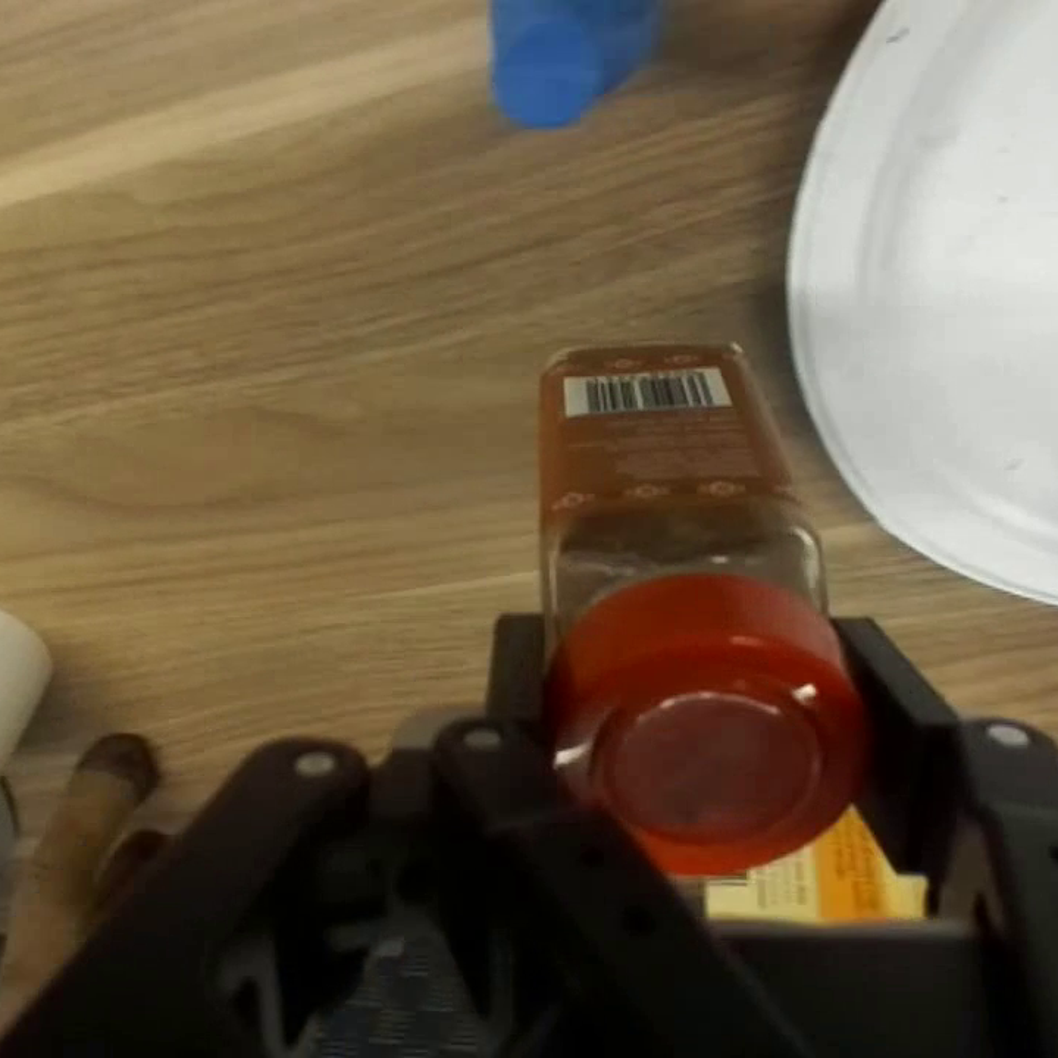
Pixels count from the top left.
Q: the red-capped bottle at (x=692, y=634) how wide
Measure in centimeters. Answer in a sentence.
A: The red-capped bottle at (x=692, y=634) measures 4 cm across.
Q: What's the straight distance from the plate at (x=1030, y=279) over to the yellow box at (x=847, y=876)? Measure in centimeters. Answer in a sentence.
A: The Euclidean distance from the plate at (x=1030, y=279) to the yellow box at (x=847, y=876) measures 18 cm.
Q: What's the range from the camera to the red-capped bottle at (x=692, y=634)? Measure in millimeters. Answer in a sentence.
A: Seen from the camera, the red-capped bottle at (x=692, y=634) lies at a depth of 135 mm.
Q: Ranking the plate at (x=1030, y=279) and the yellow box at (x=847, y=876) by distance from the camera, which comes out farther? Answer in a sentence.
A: From the camera's viewpoint, the farther of the plate at (x=1030, y=279) and the yellow box at (x=847, y=876) is the yellow box.
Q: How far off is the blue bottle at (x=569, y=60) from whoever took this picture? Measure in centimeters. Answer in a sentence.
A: The depth of the blue bottle at (x=569, y=60) is 16 cm.
